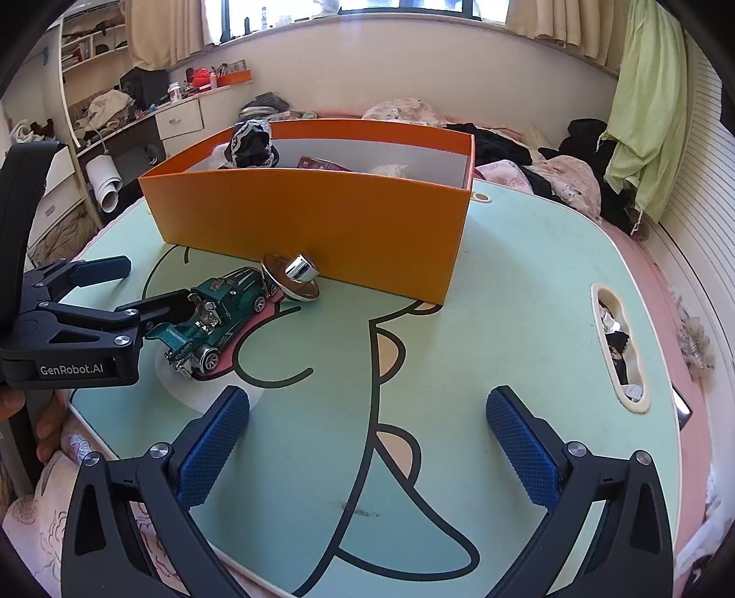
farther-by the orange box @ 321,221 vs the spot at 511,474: 3.8 centimeters
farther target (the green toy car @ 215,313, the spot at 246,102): the spot at 246,102
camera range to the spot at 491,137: 66.4 centimeters
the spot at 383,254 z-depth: 14.4 centimeters
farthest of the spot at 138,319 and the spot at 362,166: the spot at 362,166
